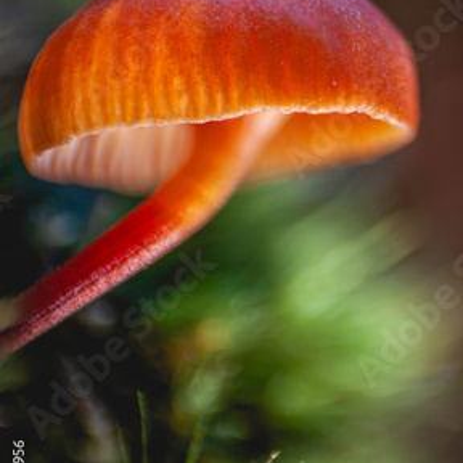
the mushroom underside span: 2 cm.
